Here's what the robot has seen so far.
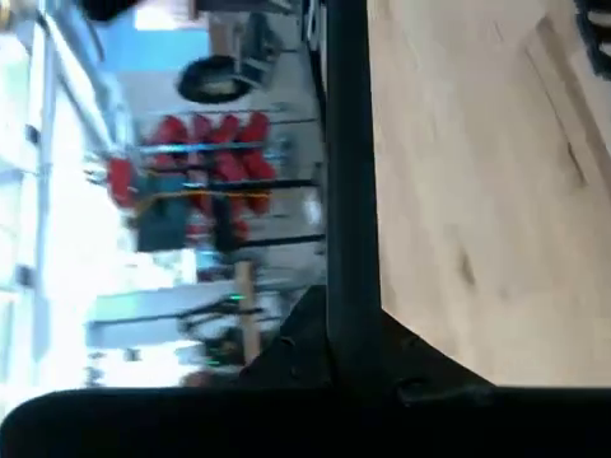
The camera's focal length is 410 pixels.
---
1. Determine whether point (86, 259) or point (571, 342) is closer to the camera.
point (571, 342)
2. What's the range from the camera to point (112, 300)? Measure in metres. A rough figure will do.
3.0 m
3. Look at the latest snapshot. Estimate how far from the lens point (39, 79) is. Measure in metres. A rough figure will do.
3.1 m
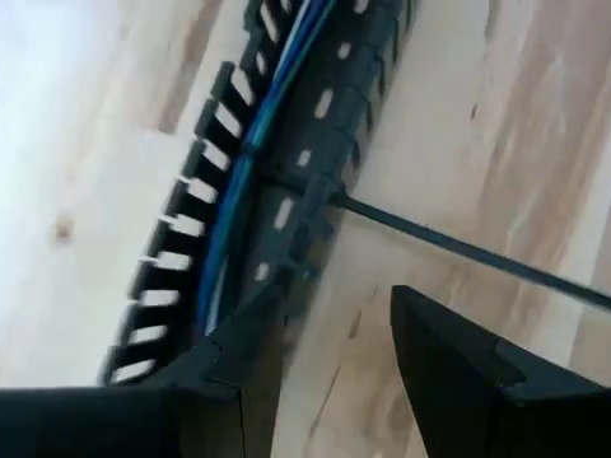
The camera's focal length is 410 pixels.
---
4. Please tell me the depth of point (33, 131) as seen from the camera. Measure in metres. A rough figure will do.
0.2 m
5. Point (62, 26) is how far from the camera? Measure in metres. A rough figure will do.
0.2 m
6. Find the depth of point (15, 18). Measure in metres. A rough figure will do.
0.2 m
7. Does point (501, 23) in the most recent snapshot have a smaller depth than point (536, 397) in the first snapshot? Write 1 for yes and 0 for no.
0
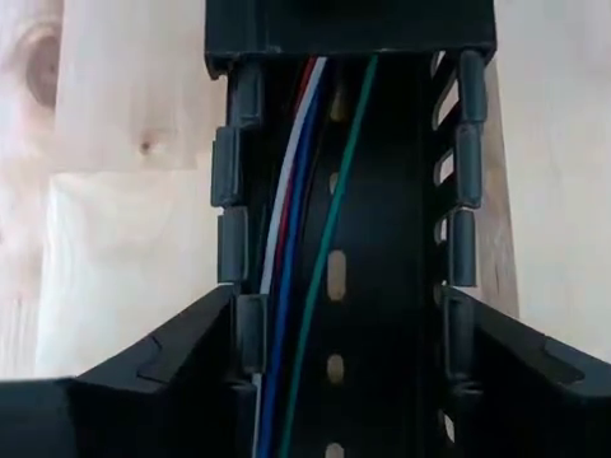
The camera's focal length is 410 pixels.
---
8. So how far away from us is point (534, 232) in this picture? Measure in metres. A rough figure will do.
0.1 m
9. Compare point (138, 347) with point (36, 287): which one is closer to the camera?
point (138, 347)
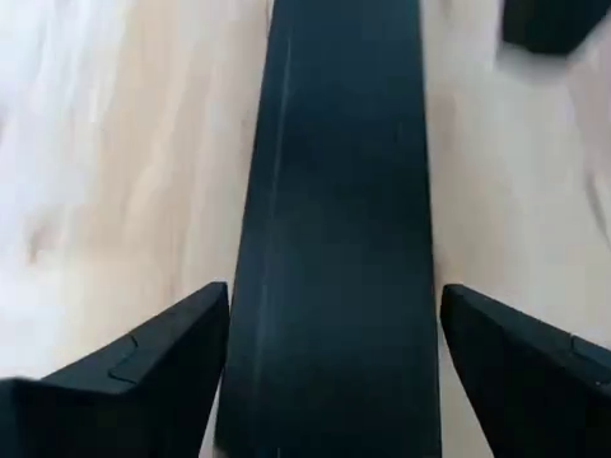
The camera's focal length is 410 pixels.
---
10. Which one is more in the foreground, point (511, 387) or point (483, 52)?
point (511, 387)
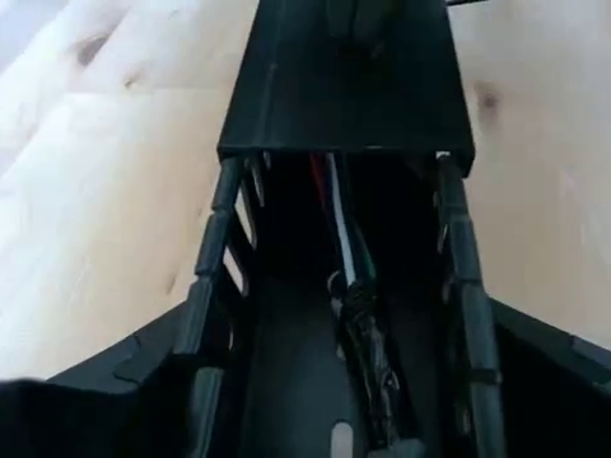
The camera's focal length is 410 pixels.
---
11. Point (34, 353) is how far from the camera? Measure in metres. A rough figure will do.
0.1 m
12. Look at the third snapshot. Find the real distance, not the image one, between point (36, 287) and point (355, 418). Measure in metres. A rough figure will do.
0.1 m
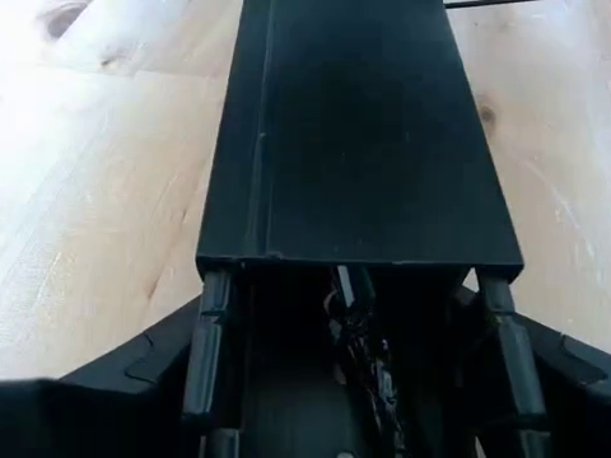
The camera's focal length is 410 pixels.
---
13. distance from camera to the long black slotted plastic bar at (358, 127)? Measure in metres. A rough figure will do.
0.1 m
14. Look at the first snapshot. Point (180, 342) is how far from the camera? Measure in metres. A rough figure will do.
3.0 m
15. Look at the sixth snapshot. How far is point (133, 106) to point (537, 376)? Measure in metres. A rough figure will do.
0.2 m
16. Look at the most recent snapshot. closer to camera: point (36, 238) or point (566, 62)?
point (36, 238)
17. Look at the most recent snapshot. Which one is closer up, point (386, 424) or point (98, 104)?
point (386, 424)
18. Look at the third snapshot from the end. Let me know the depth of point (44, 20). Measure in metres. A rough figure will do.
0.2 m
